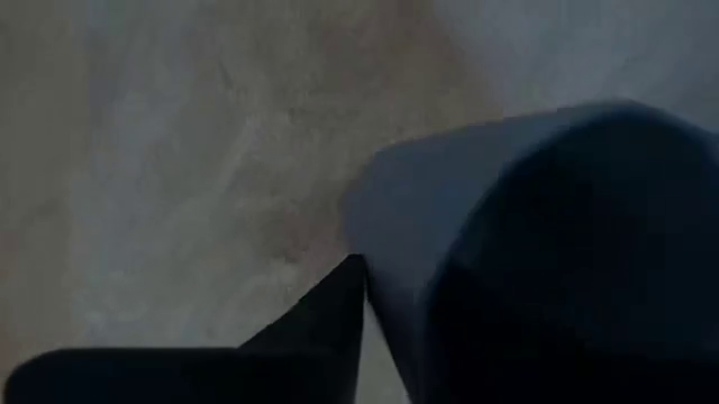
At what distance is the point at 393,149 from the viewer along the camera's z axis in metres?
0.172

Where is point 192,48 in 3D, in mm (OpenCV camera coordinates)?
(-71, -65, 153)

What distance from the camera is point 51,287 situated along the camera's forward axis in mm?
143

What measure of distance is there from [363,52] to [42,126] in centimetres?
13.5

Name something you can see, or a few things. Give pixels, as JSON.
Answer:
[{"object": "mug", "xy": [528, 247]}]

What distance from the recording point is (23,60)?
5.46 inches

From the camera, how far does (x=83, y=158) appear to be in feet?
0.473

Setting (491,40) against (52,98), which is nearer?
(52,98)

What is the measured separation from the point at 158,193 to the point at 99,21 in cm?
7.2

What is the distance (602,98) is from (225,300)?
0.738 feet

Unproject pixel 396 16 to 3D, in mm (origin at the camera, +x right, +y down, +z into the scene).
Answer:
(17, -89, 173)

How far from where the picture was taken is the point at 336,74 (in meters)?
0.167

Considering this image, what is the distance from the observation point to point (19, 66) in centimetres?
13.8

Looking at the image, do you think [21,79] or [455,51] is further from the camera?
[455,51]

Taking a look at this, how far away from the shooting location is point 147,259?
151mm

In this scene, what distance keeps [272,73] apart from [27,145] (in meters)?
0.099

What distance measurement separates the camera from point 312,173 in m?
0.166
